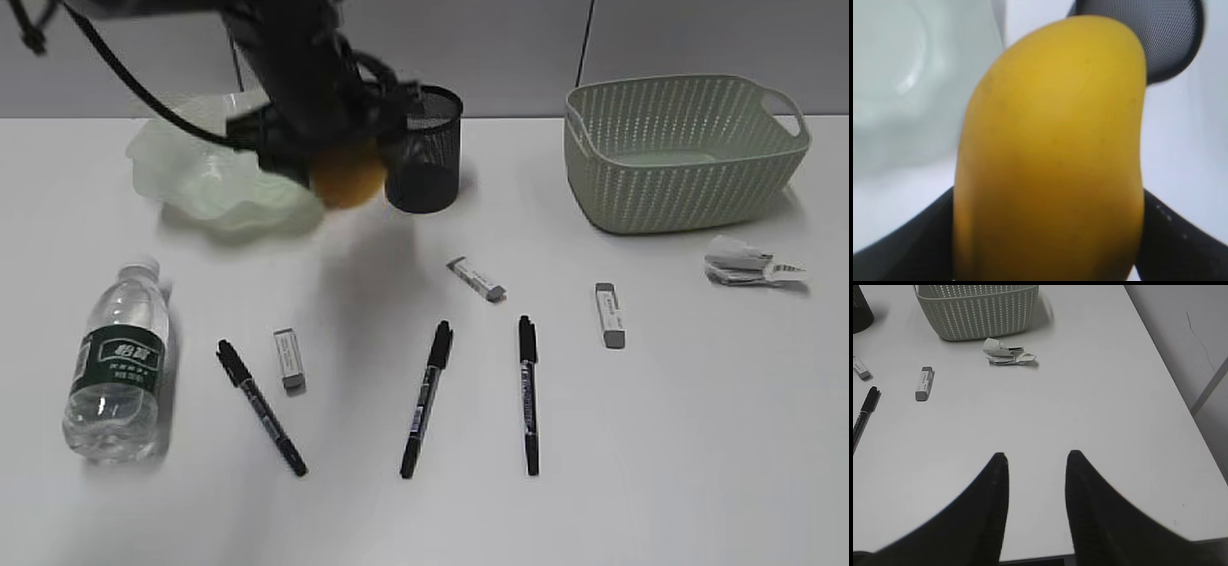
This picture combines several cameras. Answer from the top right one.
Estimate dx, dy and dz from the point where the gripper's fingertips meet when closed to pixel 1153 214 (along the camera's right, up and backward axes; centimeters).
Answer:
(3.4, 0.8, 2.6)

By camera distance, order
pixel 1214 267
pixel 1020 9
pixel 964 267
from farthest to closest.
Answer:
pixel 1020 9, pixel 964 267, pixel 1214 267

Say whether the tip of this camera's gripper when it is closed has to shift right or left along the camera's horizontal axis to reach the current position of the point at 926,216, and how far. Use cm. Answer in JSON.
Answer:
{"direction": "left", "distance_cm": 3.8}

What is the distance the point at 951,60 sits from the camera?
8.76 inches

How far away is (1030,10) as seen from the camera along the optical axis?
236 millimetres

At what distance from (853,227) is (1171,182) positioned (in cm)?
25.6

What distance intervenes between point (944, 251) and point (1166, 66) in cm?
13.5

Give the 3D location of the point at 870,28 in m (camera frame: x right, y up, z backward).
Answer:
(-0.126, 0.076, -0.216)

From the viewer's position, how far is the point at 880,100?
0.214 m

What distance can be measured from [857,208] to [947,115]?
9.4cm

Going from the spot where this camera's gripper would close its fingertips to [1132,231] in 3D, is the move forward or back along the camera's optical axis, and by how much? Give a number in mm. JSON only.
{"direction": "back", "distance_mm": 24}

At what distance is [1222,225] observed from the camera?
26.1 cm

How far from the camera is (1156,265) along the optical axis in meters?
0.091

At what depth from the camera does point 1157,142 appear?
254mm

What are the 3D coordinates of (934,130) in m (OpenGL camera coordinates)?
(-0.082, 0.000, -0.223)

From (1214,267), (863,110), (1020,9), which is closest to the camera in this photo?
(1214,267)

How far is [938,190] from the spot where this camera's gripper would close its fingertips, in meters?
0.132

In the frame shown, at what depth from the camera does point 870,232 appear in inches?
8.43

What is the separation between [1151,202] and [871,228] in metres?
0.204

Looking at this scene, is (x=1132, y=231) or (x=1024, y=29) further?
(x=1024, y=29)

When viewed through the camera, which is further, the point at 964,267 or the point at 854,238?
the point at 854,238

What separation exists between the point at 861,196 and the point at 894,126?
2.24 inches

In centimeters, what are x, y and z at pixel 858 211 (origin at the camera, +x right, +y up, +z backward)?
(-13.3, -5.9, -21.3)

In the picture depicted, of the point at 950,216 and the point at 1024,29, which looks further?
the point at 1024,29

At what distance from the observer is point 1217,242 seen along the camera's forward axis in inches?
3.07

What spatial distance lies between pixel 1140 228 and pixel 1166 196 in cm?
17.4

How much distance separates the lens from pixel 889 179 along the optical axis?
217 mm
